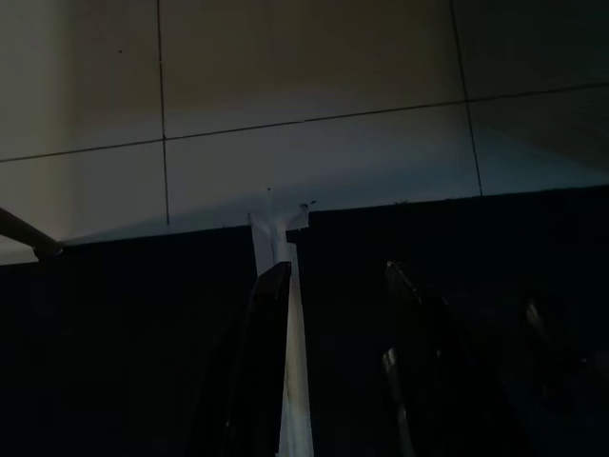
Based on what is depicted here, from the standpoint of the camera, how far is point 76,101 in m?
0.796

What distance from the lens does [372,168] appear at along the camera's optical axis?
0.714 meters

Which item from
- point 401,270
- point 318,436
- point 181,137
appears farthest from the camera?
point 181,137

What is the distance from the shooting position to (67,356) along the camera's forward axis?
0.686 m

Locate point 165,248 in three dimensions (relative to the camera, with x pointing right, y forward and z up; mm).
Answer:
(-261, 711, -40)

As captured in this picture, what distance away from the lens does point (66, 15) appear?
0.834 metres

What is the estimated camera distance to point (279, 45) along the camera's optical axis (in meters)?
0.793

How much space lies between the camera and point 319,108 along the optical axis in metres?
0.750

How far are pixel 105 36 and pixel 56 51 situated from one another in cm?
10.9

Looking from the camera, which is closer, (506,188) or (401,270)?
(401,270)

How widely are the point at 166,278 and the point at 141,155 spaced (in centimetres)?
24.6

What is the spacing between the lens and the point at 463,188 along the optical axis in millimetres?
697

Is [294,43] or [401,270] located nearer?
[401,270]

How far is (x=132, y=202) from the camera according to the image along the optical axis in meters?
0.734

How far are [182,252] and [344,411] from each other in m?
0.393

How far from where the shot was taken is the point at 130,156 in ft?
2.479

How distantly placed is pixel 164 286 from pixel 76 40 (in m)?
0.566

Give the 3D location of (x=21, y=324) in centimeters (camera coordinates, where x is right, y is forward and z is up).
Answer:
(-51.9, 70.2, -17.7)

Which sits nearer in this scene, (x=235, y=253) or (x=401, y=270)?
(x=401, y=270)

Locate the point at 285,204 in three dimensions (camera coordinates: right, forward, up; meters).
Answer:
(-0.041, 0.711, 0.040)

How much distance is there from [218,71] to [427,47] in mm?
419

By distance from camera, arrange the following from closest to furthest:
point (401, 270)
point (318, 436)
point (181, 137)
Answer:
point (401, 270)
point (318, 436)
point (181, 137)

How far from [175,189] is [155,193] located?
3.9 centimetres
